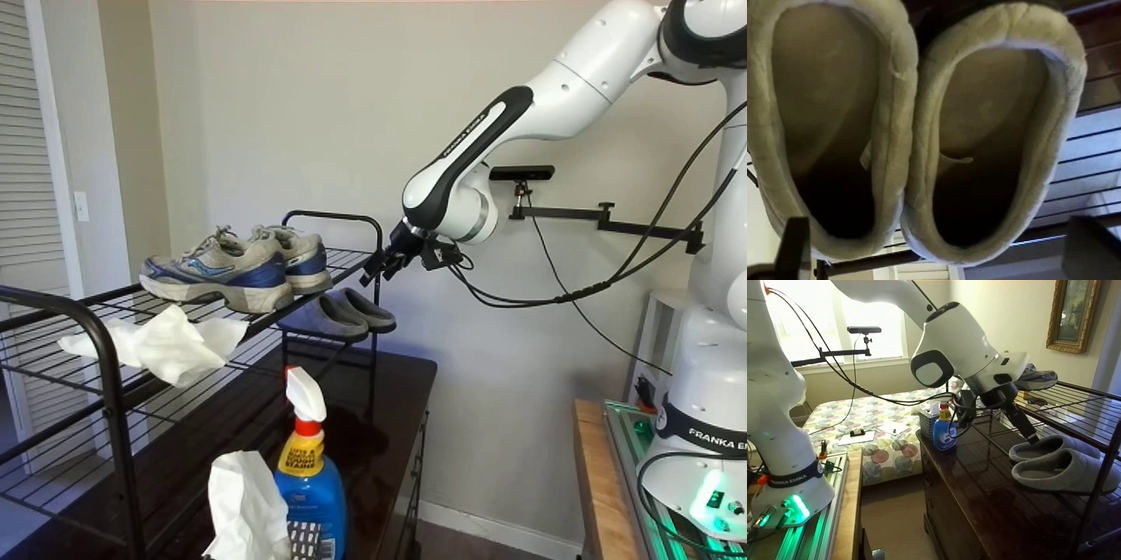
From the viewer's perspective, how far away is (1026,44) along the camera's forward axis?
0.742ft

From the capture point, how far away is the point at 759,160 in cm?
24.0

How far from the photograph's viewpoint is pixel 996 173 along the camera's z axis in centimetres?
30.5

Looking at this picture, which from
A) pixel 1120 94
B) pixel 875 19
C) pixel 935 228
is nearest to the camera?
pixel 875 19

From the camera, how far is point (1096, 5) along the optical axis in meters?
0.270

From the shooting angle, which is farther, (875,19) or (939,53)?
(939,53)

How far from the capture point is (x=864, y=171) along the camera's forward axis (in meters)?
0.311

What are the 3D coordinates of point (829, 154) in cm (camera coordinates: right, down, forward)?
(-6.7, 0.9, 29.9)

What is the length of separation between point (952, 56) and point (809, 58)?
0.067m

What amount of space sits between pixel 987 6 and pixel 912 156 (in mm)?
91

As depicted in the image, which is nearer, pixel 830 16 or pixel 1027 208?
pixel 830 16

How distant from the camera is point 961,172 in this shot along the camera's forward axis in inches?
11.93

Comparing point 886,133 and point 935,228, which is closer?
point 886,133

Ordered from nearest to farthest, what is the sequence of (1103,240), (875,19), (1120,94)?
(1103,240) < (875,19) < (1120,94)

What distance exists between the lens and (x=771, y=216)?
0.867 feet

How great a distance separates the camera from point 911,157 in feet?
0.885

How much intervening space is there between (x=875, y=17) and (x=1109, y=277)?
128 millimetres

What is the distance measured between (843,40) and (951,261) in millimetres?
150

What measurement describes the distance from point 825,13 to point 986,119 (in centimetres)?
11.7

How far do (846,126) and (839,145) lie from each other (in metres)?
0.022

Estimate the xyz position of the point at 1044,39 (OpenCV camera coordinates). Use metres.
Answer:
(0.047, -0.044, 0.226)

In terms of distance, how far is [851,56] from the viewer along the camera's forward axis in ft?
0.752

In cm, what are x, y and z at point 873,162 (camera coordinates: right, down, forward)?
(-3.4, 1.3, 26.3)
